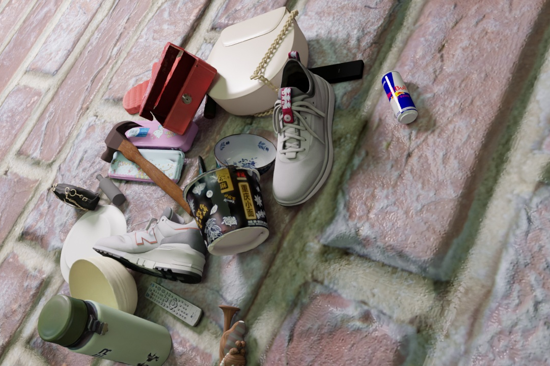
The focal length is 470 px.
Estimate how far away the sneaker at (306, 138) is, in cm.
78.5
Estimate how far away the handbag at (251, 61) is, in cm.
92.6
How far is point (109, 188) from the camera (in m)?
1.031
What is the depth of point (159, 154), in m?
1.014
